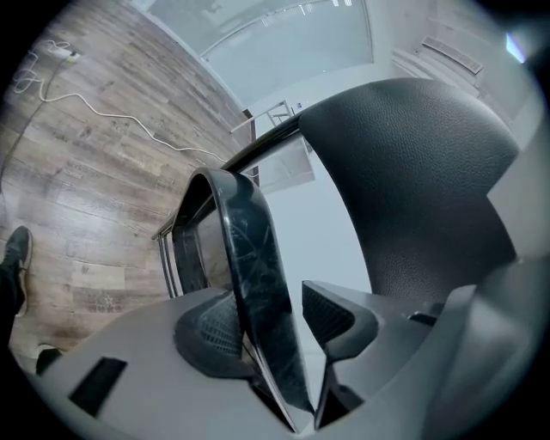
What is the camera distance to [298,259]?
1252 mm

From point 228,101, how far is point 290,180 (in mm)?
1584

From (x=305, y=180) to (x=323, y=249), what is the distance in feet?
2.477

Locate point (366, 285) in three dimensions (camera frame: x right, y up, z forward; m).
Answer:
(0.809, -0.586, 0.943)

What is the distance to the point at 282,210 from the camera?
4.686ft

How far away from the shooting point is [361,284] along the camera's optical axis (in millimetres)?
966

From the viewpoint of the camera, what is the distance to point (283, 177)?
151.0 cm

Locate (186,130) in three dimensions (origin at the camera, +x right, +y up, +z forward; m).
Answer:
(-0.724, 0.731, 0.815)

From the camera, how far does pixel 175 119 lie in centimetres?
72.1

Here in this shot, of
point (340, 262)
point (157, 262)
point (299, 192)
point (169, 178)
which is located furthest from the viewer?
point (299, 192)

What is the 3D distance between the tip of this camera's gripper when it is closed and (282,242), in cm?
126.0

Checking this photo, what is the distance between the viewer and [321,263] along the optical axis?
1.154m

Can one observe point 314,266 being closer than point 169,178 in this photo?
No

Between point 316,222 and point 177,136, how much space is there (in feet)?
4.625

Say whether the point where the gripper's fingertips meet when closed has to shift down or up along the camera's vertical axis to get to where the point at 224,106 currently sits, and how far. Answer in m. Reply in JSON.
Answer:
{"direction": "up", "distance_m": 1.597}

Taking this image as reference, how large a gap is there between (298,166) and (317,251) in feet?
2.860

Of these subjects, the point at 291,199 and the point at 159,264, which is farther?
the point at 291,199

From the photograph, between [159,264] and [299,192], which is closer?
[159,264]

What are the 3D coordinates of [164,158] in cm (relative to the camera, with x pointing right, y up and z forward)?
(-71.0, 39.4, 64.4)

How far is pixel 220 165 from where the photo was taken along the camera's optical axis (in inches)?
45.39

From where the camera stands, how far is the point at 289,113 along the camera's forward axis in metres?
0.954

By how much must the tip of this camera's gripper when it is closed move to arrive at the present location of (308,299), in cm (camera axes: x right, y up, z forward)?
(1.5, -0.2, -2.9)

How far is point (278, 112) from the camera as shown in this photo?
5.499ft

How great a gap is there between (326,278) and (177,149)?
1.621 m

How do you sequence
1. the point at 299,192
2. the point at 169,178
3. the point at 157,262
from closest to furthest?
the point at 157,262 → the point at 169,178 → the point at 299,192

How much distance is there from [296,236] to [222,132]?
55.97 inches

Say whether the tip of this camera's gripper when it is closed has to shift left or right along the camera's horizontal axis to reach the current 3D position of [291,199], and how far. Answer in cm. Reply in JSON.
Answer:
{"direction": "right", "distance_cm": 17.5}
